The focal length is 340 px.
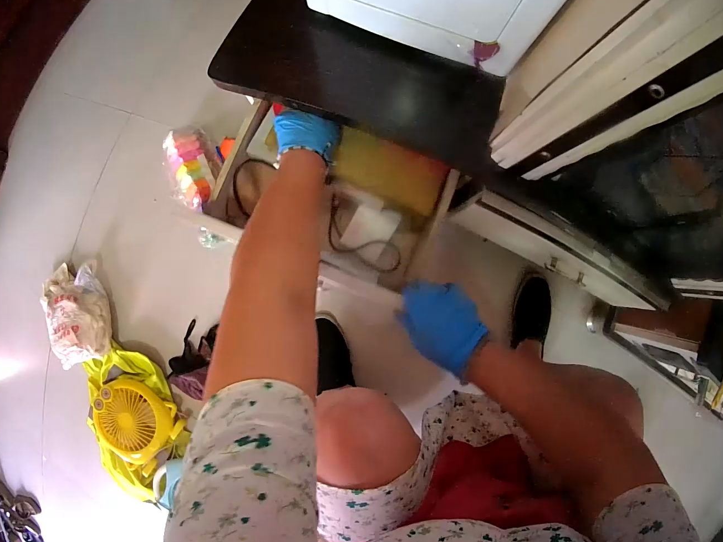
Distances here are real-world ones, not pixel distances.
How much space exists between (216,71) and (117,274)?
1.866ft

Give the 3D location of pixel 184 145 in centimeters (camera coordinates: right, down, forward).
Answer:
(-37.3, -27.4, 62.3)

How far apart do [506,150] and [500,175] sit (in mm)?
71

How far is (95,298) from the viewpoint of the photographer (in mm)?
616

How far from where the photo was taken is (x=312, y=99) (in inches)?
15.44

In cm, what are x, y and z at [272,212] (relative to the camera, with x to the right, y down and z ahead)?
(-7.9, -5.2, 29.3)

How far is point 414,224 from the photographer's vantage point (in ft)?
1.771

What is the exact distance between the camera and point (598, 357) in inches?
27.97

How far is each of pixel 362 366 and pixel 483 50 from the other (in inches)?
23.62

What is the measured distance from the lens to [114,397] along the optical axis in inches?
22.74

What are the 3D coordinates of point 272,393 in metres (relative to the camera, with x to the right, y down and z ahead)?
(-0.050, 0.071, 0.184)

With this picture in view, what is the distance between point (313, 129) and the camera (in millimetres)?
390

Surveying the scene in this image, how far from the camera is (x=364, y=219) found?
1.691 ft

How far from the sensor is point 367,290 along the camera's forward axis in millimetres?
547

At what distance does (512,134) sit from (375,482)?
35.8 cm

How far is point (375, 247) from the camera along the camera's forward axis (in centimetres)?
53.3
